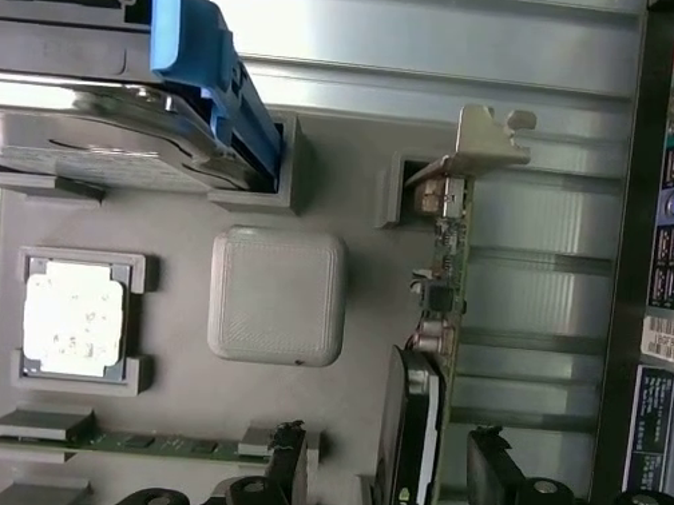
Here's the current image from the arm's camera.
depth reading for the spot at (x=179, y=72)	3.7 inches.
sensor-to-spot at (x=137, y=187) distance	9.6 inches.
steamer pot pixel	Steamer pot not found.
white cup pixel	No white cup visible.
